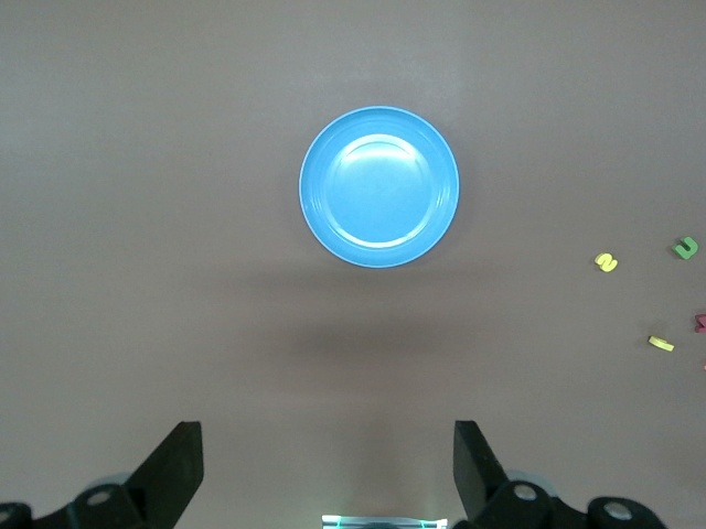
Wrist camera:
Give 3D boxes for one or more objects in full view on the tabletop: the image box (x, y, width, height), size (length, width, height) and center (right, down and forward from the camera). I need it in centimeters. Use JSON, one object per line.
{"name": "blue plate", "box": [299, 107, 160, 161], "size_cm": [19.2, 19.1, 1.9], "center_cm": [3.2, -9.5, 54.1]}

